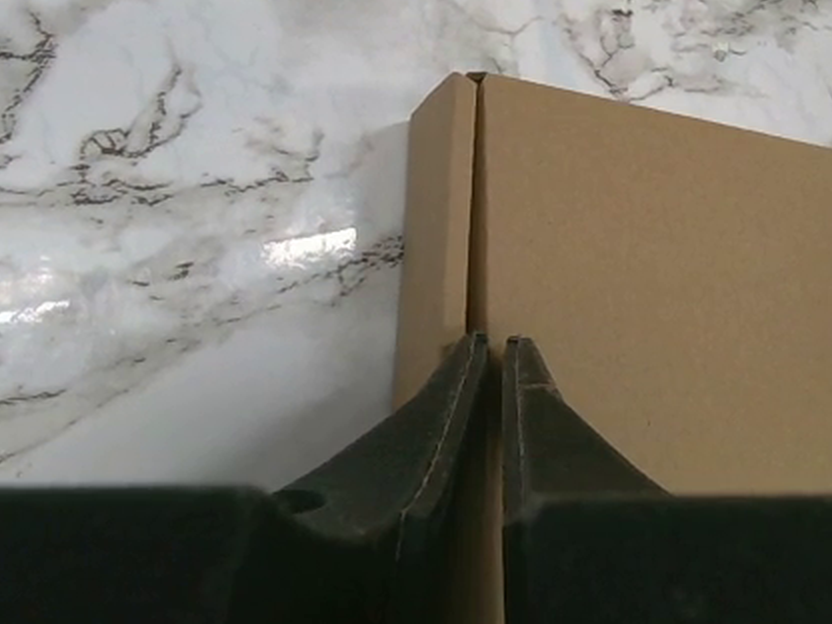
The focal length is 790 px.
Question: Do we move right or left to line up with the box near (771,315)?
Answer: right

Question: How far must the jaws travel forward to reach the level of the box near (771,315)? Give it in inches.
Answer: 1.2 inches

